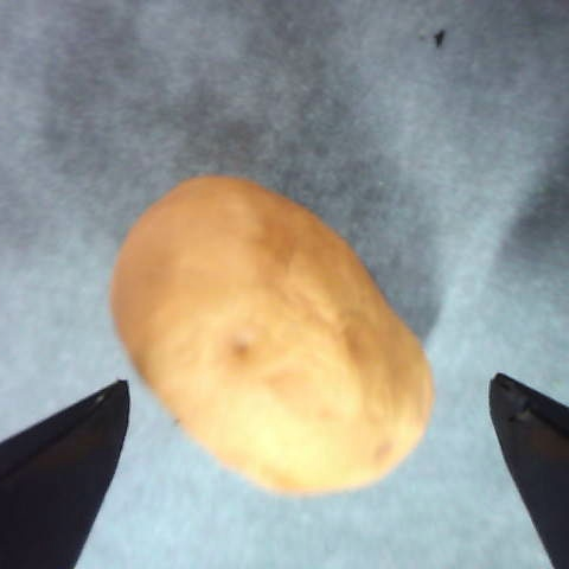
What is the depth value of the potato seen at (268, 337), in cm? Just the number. 11.3
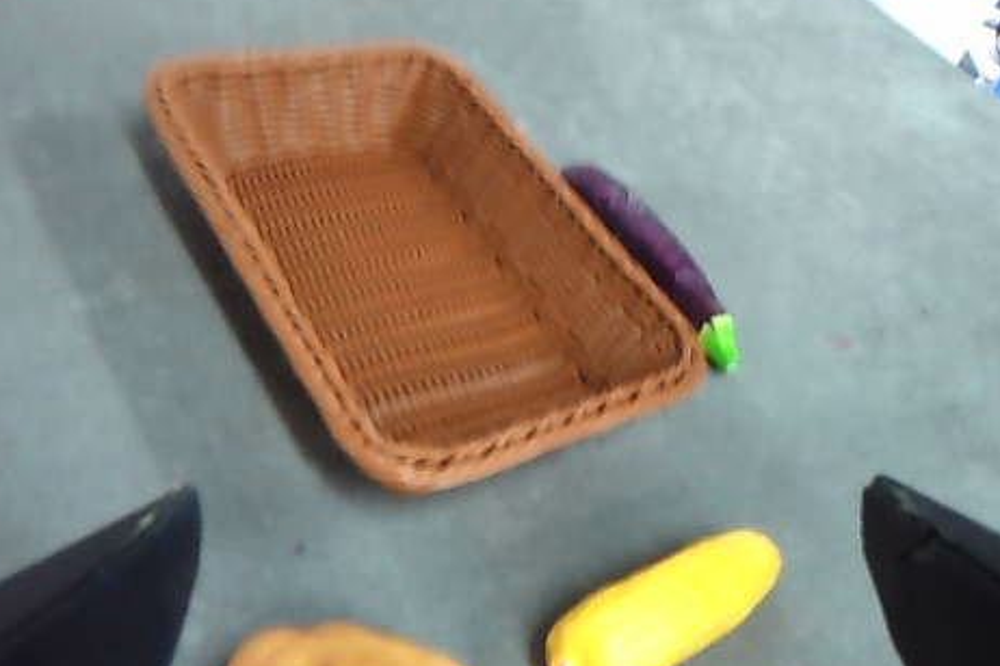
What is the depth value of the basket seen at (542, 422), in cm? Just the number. 43.2
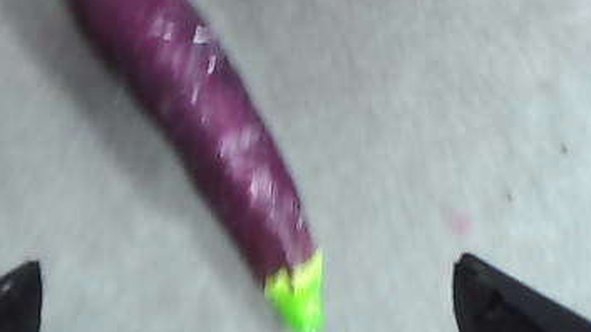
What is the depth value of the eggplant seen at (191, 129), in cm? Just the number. 28.3
